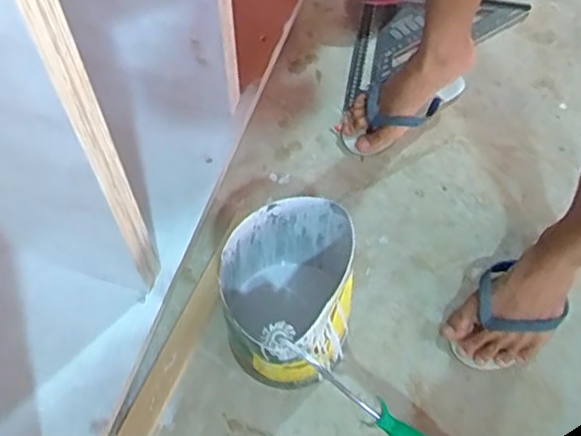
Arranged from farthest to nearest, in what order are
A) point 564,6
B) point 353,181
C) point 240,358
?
point 564,6 > point 353,181 > point 240,358

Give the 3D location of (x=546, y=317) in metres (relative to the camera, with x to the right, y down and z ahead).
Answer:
(0.360, 0.140, 0.899)

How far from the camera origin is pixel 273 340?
67.3 cm

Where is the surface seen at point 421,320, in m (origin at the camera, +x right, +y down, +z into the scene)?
(0.192, 0.150, 0.937)

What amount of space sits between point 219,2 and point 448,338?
0.547 m

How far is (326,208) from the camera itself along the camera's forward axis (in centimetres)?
76.3

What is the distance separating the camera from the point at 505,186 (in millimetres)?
1098

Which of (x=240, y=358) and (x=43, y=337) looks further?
(x=240, y=358)

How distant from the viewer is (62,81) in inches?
19.16

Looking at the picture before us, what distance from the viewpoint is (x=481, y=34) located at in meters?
1.181

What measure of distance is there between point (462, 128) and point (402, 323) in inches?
14.86

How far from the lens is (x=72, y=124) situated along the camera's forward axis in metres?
0.522

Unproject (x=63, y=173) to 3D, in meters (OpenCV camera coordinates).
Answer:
(-0.216, -0.042, 0.606)

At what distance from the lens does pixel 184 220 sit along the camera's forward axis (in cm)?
88.5

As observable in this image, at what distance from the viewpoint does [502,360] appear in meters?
0.881

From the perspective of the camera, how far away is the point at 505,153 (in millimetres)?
1160

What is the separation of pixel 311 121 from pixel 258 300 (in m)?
0.347

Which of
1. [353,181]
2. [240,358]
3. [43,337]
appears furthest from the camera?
[353,181]

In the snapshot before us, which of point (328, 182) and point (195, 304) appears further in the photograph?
point (328, 182)

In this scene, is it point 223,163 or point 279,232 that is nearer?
point 279,232

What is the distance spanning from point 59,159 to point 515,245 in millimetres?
666

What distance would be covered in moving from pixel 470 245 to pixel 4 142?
67.1 centimetres

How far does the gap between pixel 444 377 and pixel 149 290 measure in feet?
1.410
